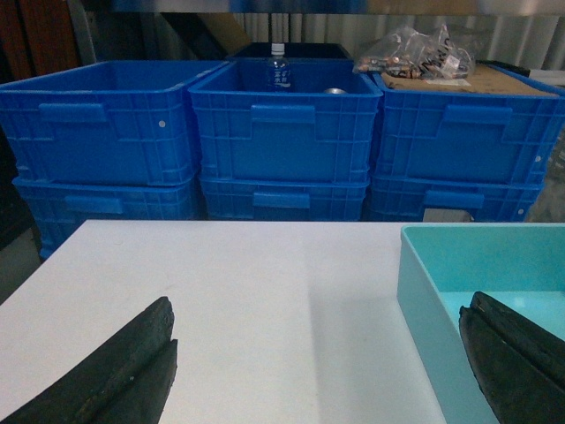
Guess how far the spot at 122,223 is from the lens. (Unit: inches) Format: JSON
Answer:
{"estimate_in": 24.2}
Guess how far the white tabletop at 238,291 is from the lens. (Unit: inches) Format: JSON
Answer:
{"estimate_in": 18.6}
Guess how far the spot at 47,200 is from the lens. (Unit: inches) Format: JSON
Answer:
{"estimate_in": 25.1}
Guess how far the spot at 391,234 is from the lens. (Unit: inches) Format: JSON
Answer:
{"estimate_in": 23.4}
Guess how far the spot at 162,328 is from the lens. (Unit: inches) Format: JSON
Answer:
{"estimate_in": 3.7}
Guess how far the spot at 117,282 is from the lens. (Unit: inches) Format: JSON
Answer:
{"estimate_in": 19.3}
Can you tell me whether the spot at 234,371 or the spot at 243,69 is closer to the camera? Format: JSON
Answer:
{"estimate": "spot at 234,371"}
How long would a straight line from the white tabletop at 238,291 to the spot at 122,223 be, in inches? Format: JSON
Answer:
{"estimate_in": 10.9}
